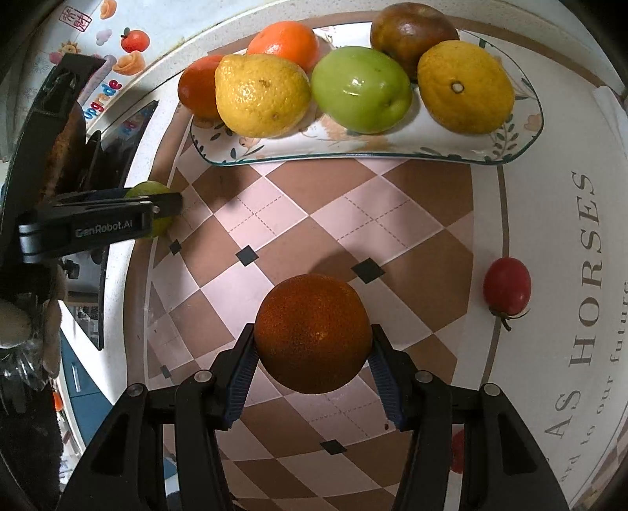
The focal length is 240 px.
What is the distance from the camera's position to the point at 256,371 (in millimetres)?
149

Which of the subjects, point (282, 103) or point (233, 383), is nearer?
point (233, 383)

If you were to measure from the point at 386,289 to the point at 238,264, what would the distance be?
0.322ft

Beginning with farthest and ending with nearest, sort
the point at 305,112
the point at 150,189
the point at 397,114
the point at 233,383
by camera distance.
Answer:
the point at 150,189 → the point at 305,112 → the point at 397,114 → the point at 233,383

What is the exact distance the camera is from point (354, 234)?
13.7cm

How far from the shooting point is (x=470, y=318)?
4.32 inches

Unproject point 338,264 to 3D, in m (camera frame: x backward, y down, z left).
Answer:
(-0.138, -0.001, -0.015)

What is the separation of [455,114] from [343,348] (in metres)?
0.120

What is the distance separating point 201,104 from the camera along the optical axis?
134 mm

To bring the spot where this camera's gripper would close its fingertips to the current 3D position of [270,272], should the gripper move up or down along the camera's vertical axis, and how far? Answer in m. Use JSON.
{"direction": "up", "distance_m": 0.033}

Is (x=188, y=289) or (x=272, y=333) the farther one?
(x=188, y=289)

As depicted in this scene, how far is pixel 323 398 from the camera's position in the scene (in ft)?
0.434

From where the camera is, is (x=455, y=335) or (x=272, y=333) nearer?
(x=272, y=333)

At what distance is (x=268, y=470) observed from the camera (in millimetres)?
138

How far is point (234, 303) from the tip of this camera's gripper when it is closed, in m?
0.064

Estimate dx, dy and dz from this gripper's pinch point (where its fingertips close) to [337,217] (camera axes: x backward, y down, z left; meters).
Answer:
(-0.012, -0.066, -0.014)

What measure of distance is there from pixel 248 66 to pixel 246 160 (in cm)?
6.0

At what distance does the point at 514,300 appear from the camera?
83 millimetres

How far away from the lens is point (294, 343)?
0.267ft

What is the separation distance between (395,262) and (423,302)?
2.7 centimetres

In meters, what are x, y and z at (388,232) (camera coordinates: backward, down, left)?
(-0.130, -0.019, -0.043)

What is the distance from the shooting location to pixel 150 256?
200 millimetres

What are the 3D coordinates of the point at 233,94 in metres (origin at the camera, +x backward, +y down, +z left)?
(-0.105, -0.098, 0.045)

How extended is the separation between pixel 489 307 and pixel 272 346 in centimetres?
10.4

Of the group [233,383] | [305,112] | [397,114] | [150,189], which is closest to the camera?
[233,383]

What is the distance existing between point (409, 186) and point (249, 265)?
0.371 ft

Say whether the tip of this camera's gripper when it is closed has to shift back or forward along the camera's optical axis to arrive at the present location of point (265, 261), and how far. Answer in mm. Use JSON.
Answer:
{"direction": "forward", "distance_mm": 25}
